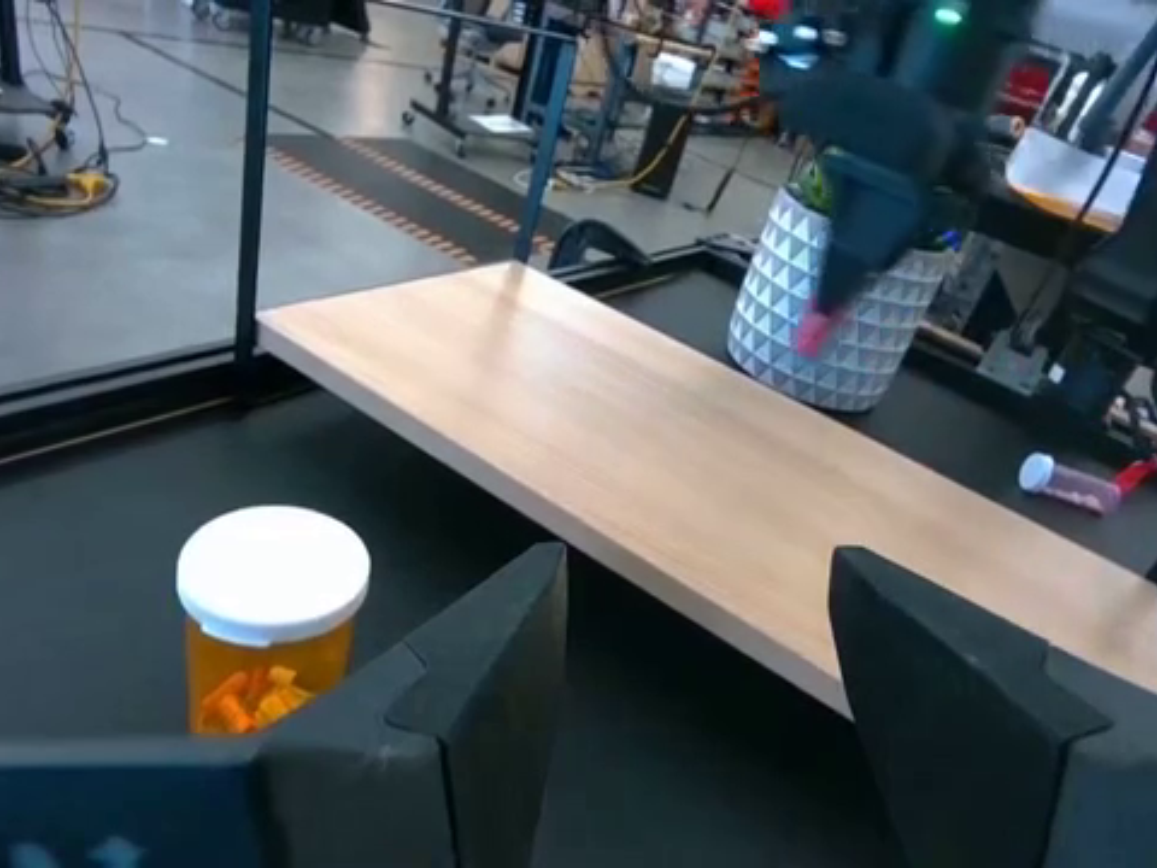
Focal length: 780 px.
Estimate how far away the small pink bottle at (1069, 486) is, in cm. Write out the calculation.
Real size ≈ 7.9 cm
Opposite edges: (1023, 467), (1117, 507)
Size in the image = sqrt((1117 - 1023)^2 + (507 - 467)^2) = 102 px
Distance = focal length * real size / size in the image = 780 * 7.9 / 102 = 60.4 cm
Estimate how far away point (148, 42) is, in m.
3.086
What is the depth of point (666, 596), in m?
0.290
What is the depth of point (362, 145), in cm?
266.9
